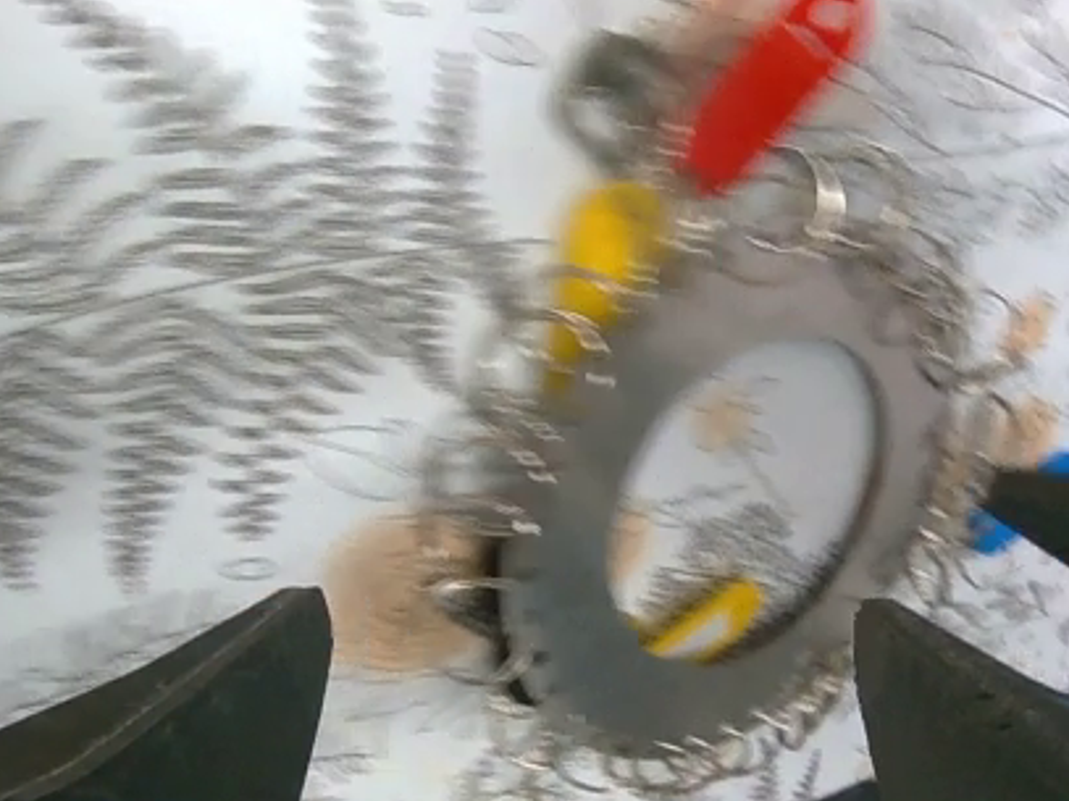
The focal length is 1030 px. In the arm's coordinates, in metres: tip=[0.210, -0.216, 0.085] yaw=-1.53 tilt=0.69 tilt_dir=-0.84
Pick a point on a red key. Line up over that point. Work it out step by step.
Red key: at (818, 30)
Spot straight below the gripper: (403, 454)
Error right in the picture ≈ 0.080 m
Error up in the picture ≈ 0.076 m
Picture right, in the arm's axes = (cos(yaw), sin(yaw)) = (cos(-1.53), sin(-1.53)) = (0.041, -0.999)
Picture up, in the arm's axes = (-sin(yaw), cos(yaw)) = (0.999, 0.041)
Move = error right * picture right + error up * picture up = 0.080 * (0.041, -0.999) + 0.076 * (0.999, 0.041) = (0.079, -0.077) m
Goal = tip + move = (0.210, -0.216) + (0.079, -0.077) = (0.289, -0.293) m
Distance to move = sqrt(0.079^2 + (-0.077)^2) = 0.110 m
Lined up already (within 0.02 m)? 0.110 >= 0.02, so no
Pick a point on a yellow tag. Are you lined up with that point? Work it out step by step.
Yellow tag: at (702, 634)
Spot straight below the gripper: (403, 454)
Error right in the picture ≈ 0.074 m
Error up in the picture ≈ -0.066 m
Picture right, in the arm's axes = (cos(yaw), sin(yaw)) = (cos(-1.53), sin(-1.53)) = (0.041, -0.999)
Picture up, in the arm's axes = (-sin(yaw), cos(yaw)) = (0.999, 0.041)
Move = error right * picture right + error up * picture up = 0.074 * (0.041, -0.999) + (-0.066) * (0.999, 0.041) = (-0.063, -0.077) m
Goal = tip + move = (0.210, -0.216) + (-0.063, -0.077) = (0.147, -0.293) m
Distance to move = sqrt((-0.063)^2 + (-0.077)^2) = 0.099 m
Lined up (within 0.02 m)? 0.099 >= 0.02, so no
